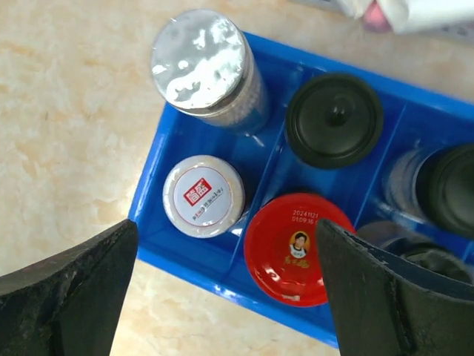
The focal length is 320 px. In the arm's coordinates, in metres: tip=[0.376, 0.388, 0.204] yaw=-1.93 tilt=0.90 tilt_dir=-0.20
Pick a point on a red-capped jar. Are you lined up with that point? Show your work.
Red-capped jar: pixel (279, 244)
Going straight down, the gripper lands at: (259, 205)
Gap right in the image ≈ 0.023 m
Gap up in the image ≈ -0.016 m
Image right, in the arm's axes = (cos(yaw), sin(yaw)) = (cos(-1.93), sin(-1.93)) = (-0.352, -0.936)
Image up, in the arm's axes = (-sin(yaw), cos(yaw)) = (0.936, -0.352)
Move = gap right × image right + gap up × image up = 0.023 × (-0.352, -0.936) + (-0.016) × (0.936, -0.352) = (-0.023, -0.016) m
Target = tip + move = (0.376, 0.388) + (-0.023, -0.016) = (0.353, 0.372) m
Length of the move = √((-0.023)² + (-0.016)²) = 0.028 m
Lined up (within 0.02 m)? 0.028 ≥ 0.02, so no
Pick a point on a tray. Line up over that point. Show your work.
Tray: pixel (429, 118)
Going straight down, the gripper lands at: (259, 205)
Gap right in the image ≈ 0.134 m
Gap up in the image ≈ 0.071 m
Image right, in the arm's axes = (cos(yaw), sin(yaw)) = (cos(-1.93), sin(-1.93)) = (-0.352, -0.936)
Image up, in the arm's axes = (-sin(yaw), cos(yaw)) = (0.936, -0.352)
Move = gap right × image right + gap up × image up = 0.134 × (-0.352, -0.936) + 0.071 × (0.936, -0.352) = (0.019, -0.150) m
Target = tip + move = (0.376, 0.388) + (0.019, -0.150) = (0.395, 0.238) m
Length of the move = √(0.019² + (-0.150)²) = 0.151 m
Lined up already (within 0.02 m)? 0.151 ≥ 0.02, so no
